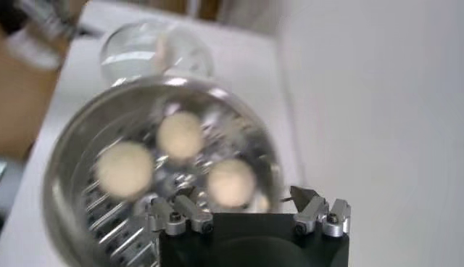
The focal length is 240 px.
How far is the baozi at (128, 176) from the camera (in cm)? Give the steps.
Actual size ≈ 7.3 cm
Endpoints: (112, 147), (138, 192)
Size in the image = √((138 - 112)² + (192 - 147)²) = 52 px
Depth = focal length × actual size / size in the image = 240 × 7.3 / 52 = 33.7 cm
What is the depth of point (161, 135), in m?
0.38
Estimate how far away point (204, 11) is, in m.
1.61
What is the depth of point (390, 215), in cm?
37.9
